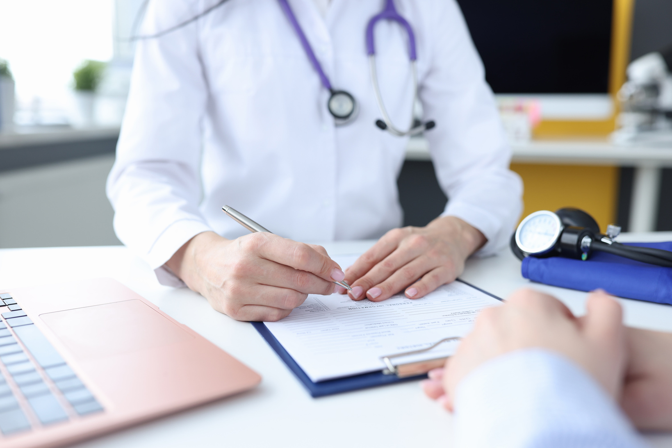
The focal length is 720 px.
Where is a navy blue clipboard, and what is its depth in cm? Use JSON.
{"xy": [338, 381], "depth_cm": 51.4}
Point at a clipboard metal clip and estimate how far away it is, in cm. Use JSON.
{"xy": [416, 364], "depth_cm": 52.3}
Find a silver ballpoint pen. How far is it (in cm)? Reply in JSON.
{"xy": [259, 228], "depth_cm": 68.3}
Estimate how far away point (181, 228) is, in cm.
74.4
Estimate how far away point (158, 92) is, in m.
0.903
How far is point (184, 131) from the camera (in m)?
0.924
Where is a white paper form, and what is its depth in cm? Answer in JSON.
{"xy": [376, 328], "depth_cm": 59.4}
